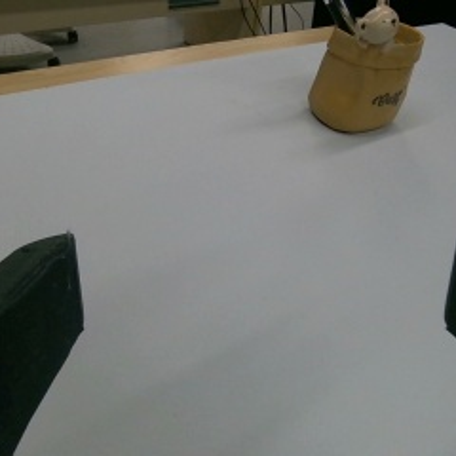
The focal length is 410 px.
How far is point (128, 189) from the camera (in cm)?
29.1
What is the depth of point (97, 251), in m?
0.25
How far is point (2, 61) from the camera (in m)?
1.65
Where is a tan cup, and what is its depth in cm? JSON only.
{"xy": [358, 90], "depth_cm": 34.0}
